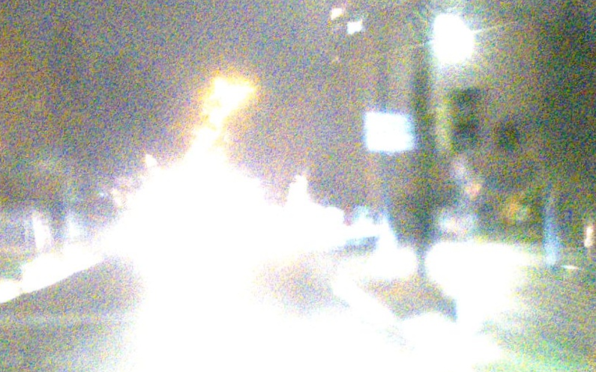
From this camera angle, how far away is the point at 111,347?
44.4 feet

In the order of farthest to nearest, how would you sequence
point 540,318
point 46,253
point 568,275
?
point 46,253, point 568,275, point 540,318

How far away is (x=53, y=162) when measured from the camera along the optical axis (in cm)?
3716

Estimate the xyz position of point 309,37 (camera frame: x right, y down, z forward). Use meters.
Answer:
(0.25, -2.94, 25.26)

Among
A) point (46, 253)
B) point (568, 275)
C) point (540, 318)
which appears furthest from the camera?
point (46, 253)

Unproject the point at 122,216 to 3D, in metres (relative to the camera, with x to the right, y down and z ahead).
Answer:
(-10.23, 1.70, 70.35)

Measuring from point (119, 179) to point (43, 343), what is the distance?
5690cm

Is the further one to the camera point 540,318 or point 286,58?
point 286,58

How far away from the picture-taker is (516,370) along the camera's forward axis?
10334 mm

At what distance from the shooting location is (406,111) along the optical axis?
82.7ft

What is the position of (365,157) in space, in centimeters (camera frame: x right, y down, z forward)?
(141, -56, 2533)

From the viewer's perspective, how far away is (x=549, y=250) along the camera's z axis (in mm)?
26048

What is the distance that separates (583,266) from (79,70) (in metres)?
54.0

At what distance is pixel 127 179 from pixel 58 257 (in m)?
36.6

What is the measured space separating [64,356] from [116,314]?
4733 mm

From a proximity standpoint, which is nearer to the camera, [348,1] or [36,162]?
[348,1]

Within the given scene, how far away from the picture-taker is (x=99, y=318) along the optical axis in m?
17.1

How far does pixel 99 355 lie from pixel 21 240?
25110 mm

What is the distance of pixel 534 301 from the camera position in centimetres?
1745

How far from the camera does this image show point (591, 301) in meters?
8.10

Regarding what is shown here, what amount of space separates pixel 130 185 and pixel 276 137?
46.4 m

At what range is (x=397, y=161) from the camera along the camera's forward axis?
25253 mm
